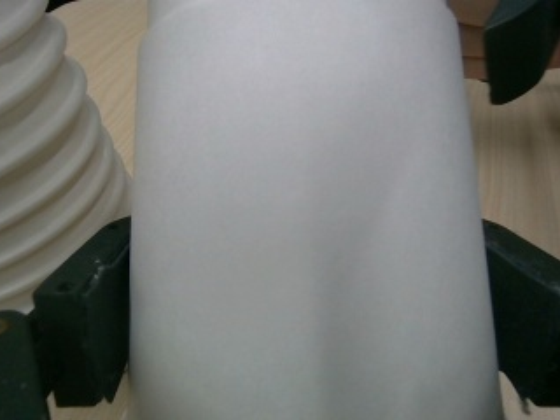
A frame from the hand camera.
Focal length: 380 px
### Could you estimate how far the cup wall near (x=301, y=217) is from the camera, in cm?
5.2

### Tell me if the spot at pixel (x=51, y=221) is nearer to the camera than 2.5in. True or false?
false

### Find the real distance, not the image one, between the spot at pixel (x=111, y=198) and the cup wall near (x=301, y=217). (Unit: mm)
102

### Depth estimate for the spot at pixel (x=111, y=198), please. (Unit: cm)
13.2

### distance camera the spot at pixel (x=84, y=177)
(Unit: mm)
118

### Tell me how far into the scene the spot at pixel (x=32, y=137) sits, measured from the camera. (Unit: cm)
9.6

